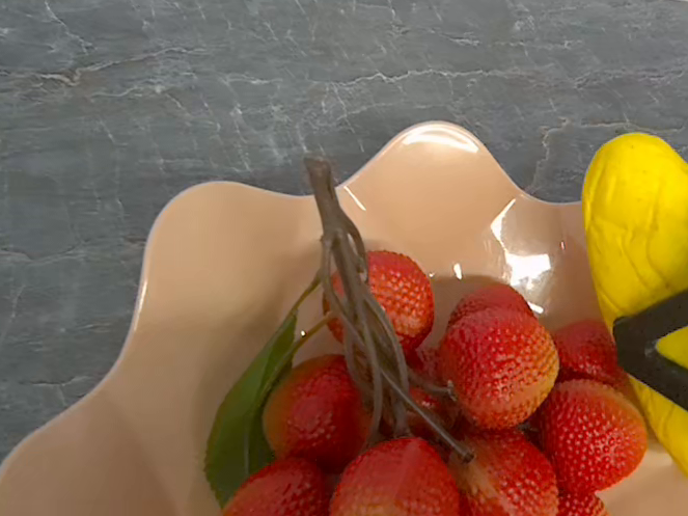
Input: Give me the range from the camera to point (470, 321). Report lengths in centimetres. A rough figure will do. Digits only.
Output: 23
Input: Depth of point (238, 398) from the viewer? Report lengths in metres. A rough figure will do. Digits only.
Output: 0.26
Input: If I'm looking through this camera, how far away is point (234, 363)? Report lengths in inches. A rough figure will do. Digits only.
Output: 10
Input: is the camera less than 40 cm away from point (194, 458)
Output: Yes.
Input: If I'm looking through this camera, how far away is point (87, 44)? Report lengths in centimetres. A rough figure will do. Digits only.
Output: 39
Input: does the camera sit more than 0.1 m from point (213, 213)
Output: Yes.
